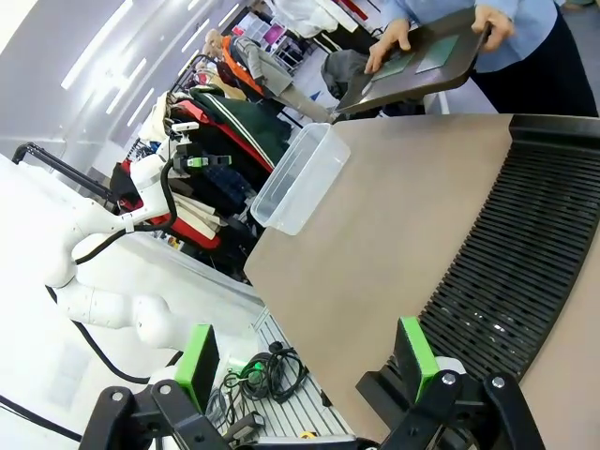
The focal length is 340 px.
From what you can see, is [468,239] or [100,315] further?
[100,315]

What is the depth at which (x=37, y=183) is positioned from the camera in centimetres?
163.5

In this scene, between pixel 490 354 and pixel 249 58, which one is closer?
pixel 490 354

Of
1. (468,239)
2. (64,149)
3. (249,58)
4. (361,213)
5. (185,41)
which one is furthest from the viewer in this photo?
(185,41)

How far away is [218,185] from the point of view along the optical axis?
2.015 meters

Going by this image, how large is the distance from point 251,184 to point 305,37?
1.234 meters

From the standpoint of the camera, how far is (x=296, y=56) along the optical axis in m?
6.478

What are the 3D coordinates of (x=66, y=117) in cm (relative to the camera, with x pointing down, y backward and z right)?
(-133.8, -311.4, -273.0)

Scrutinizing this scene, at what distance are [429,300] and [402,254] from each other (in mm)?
137

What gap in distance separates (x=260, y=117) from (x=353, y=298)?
158.6 cm

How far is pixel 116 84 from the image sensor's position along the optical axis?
410.5cm

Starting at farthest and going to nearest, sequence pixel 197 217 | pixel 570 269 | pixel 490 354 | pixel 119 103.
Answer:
pixel 119 103 → pixel 197 217 → pixel 490 354 → pixel 570 269

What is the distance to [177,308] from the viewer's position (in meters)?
2.007

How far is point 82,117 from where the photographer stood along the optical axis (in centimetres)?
367.4

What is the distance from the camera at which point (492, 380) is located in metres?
0.090

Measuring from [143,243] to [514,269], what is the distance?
2161mm

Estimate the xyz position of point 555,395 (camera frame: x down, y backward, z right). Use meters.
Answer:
(0.171, -0.254, 0.268)

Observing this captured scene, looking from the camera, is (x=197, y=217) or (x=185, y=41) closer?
(x=197, y=217)

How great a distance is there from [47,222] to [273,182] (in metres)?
1.514

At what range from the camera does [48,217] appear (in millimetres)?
1587

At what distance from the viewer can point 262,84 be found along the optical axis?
3.194 metres

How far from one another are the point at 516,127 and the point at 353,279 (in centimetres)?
40.2

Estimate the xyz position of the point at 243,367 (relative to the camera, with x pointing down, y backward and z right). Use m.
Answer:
(0.418, -0.982, -0.178)
